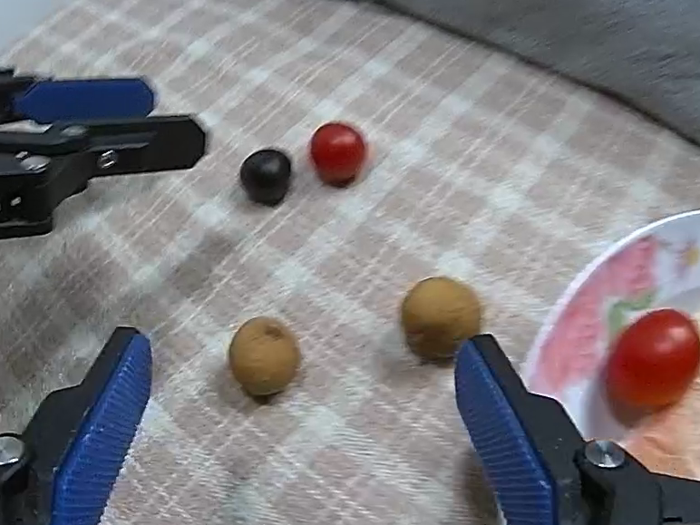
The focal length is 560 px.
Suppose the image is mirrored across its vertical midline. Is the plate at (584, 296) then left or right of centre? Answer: left
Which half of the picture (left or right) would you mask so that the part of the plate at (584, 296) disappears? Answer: right
